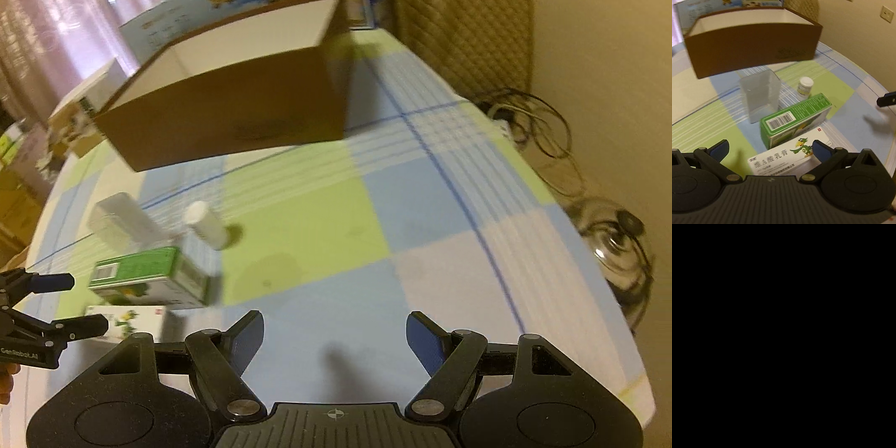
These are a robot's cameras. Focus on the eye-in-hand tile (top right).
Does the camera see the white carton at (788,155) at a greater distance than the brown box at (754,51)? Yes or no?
No.

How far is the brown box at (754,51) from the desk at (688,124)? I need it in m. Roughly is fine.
0.22 meters.

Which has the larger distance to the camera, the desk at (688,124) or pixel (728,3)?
Pixel (728,3).

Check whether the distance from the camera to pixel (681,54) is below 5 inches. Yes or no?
No.

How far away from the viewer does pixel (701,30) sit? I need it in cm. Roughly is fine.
33 centimeters.

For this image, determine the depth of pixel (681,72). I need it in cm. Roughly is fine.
28 centimeters.

